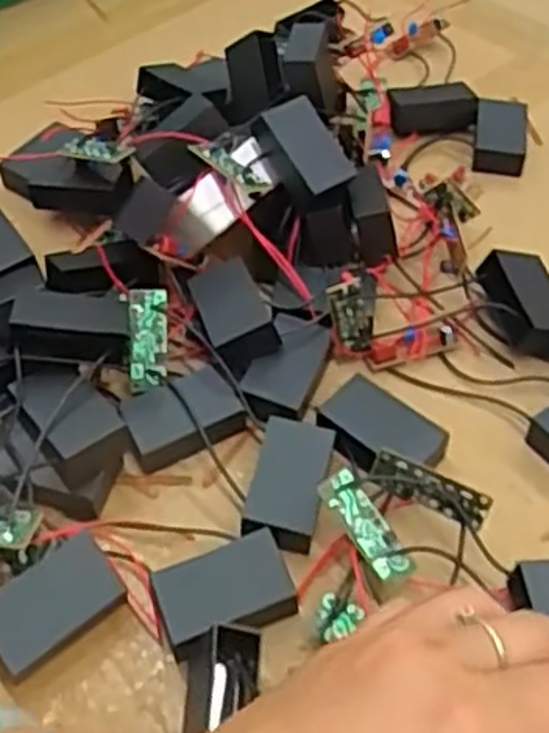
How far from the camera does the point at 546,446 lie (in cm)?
38.9

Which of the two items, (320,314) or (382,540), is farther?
(320,314)

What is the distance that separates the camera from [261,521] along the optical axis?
1.189ft

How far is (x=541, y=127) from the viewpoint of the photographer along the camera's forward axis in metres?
0.536

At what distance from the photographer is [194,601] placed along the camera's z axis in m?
0.345

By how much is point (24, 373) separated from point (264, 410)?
0.336ft

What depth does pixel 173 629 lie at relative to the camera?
34.1 centimetres

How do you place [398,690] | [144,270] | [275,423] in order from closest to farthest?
[398,690], [275,423], [144,270]

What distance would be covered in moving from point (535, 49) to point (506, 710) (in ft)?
1.518

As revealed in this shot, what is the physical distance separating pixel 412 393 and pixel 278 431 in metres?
0.069

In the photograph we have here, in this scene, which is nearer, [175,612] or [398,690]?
[398,690]

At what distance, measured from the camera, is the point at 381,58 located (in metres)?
0.577

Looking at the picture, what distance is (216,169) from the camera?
0.425 m

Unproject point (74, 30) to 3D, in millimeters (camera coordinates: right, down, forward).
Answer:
(-141, -234, 603)

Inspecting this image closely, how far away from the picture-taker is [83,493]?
372 millimetres

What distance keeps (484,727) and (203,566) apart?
14.5 centimetres

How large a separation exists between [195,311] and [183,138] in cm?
8.8

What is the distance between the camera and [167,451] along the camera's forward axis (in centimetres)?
39.1

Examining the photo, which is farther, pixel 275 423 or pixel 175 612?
pixel 275 423

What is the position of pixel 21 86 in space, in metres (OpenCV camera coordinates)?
(-0.167, -0.183, 0.571)

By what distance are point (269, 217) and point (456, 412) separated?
0.448ft

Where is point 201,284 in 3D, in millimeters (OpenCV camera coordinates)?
(-35, -39, 428)

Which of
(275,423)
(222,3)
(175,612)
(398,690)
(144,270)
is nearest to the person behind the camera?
(398,690)
